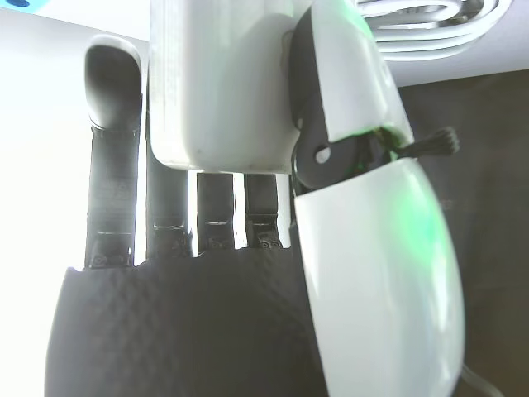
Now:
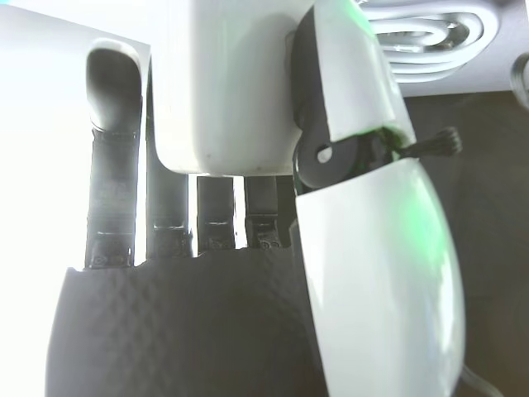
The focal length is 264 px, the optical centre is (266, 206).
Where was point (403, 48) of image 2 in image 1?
[416, 25]
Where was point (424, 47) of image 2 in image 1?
[437, 22]
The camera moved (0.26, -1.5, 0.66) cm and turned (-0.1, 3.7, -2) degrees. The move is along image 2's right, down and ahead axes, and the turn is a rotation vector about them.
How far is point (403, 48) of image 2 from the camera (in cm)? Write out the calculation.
In image 1: (416, 25)
Lens distortion: too large to triangulate
Depth ≈ 19.8 cm
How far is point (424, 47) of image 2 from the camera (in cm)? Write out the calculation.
In image 1: (437, 22)
Lens distortion: too large to triangulate
Depth ≈ 19.6 cm
